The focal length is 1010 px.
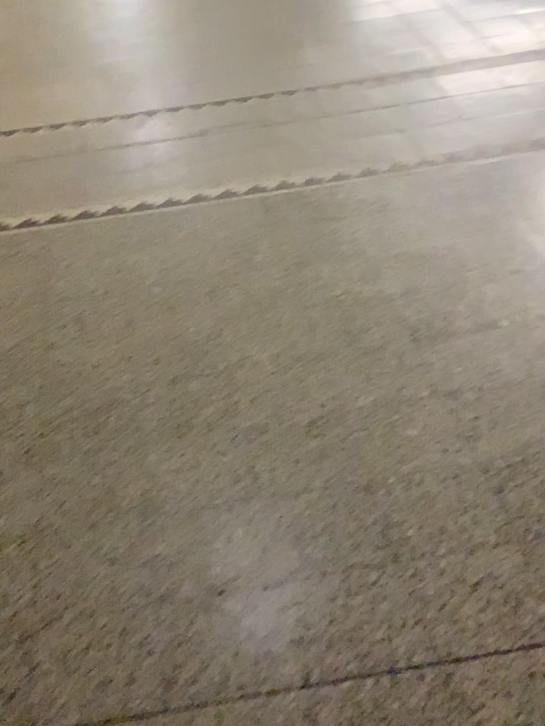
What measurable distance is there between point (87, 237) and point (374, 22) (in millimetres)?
1894

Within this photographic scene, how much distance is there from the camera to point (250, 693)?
1.53 metres

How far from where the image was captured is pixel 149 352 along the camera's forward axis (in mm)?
2255

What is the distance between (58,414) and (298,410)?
50cm

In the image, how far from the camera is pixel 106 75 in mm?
3775

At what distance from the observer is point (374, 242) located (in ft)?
8.44

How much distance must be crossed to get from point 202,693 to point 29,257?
1457 mm

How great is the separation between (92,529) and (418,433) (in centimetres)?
64

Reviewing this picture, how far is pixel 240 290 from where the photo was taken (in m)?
2.43

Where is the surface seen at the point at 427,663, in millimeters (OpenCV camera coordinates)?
(228, 443, 1546)

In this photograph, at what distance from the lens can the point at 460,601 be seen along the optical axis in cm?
164

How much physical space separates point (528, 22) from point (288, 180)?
1.55 m

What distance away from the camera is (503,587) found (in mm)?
1655

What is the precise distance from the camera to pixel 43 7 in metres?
4.55

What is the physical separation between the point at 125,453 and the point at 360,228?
38.9 inches

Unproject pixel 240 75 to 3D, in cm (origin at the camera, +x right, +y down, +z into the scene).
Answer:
(-12, -106, 365)

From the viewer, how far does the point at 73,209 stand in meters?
2.86

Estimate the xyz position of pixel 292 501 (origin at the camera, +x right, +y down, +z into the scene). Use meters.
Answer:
(0.04, 0.25, 1.85)
